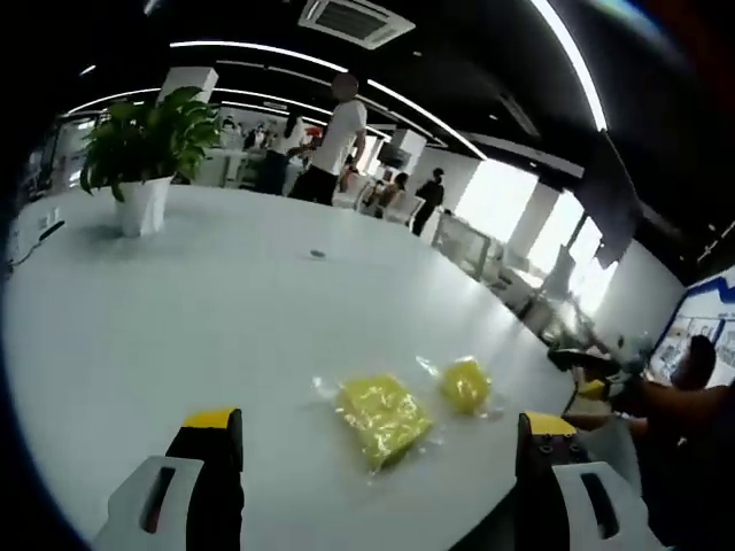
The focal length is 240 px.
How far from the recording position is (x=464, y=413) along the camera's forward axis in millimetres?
296

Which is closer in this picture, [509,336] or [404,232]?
[509,336]

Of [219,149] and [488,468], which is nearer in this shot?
[488,468]

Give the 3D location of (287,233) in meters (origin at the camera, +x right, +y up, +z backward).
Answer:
(-0.210, 0.142, -0.516)

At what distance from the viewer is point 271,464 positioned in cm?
15.6

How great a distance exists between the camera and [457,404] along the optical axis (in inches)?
11.96

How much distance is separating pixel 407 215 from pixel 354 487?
2.70 meters

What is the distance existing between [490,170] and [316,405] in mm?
4226

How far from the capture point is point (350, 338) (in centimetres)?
33.5

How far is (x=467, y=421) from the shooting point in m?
0.29

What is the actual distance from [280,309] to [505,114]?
10.983 ft

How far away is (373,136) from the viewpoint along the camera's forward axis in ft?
14.34

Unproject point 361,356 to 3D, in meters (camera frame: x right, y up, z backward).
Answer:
(-0.024, -0.080, -0.315)

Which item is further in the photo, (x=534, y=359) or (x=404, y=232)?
(x=404, y=232)

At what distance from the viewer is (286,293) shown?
35.3 centimetres

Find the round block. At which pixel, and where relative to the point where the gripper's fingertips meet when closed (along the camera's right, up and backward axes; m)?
(464, 385), offset (0.120, -0.073, -0.182)

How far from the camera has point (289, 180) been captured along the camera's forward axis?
8.519 feet

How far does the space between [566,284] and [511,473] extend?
0.91 meters

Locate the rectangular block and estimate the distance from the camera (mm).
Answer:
(378, 417), 210 mm
